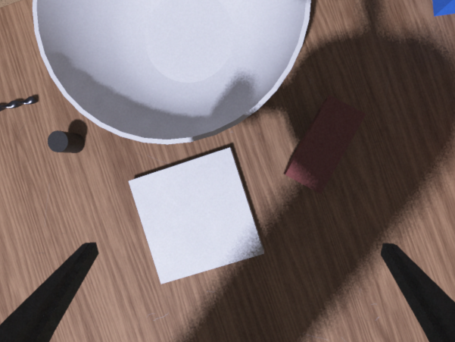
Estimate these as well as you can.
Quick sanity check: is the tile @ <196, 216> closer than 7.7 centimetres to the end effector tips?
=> No.
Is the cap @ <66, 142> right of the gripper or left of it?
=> Left.
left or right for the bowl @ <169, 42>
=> Left.
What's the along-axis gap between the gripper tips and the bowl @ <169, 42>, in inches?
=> About 7.7 inches.
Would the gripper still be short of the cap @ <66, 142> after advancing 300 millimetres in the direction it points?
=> No.
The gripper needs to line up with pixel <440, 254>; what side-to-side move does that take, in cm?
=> Right 15.9 centimetres.
